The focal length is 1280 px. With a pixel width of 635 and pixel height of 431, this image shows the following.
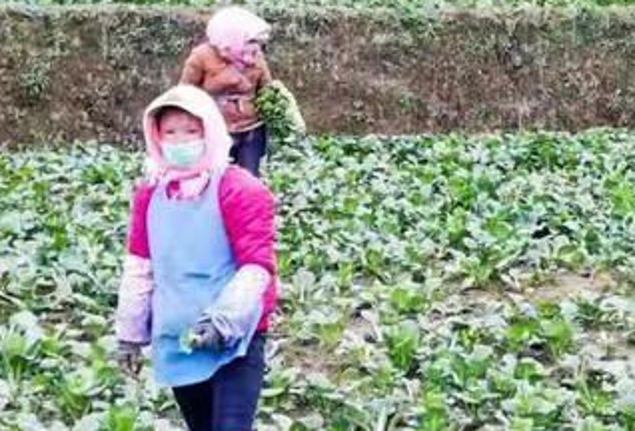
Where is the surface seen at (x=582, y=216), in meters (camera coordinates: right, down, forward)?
(1.89, 0.01, 9.14)

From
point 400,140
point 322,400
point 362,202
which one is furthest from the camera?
point 400,140

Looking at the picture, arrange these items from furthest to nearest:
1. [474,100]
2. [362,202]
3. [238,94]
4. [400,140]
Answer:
[474,100] > [400,140] > [362,202] > [238,94]

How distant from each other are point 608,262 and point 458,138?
4695 millimetres

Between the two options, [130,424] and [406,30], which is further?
[406,30]

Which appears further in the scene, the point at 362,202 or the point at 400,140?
the point at 400,140

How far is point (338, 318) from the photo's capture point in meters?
6.74

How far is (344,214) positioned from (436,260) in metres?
1.13

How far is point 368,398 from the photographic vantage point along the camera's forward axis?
5718 mm

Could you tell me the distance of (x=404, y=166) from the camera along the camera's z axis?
431 inches

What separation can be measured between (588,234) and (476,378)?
9.81ft

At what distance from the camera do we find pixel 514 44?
48.7ft

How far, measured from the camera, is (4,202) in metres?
9.15

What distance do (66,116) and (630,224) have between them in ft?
20.9

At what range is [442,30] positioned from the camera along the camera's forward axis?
1457cm

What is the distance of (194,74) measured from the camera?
297 inches

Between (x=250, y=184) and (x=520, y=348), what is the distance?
8.59 ft

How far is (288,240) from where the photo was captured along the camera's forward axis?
27.8 ft

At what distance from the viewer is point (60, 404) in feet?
18.2

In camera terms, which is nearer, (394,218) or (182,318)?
(182,318)

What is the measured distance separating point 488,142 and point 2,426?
7773 millimetres

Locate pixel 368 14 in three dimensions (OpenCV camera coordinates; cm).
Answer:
(57, -224, 1428)

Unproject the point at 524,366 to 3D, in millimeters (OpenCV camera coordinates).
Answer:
(956, 698, 5909)
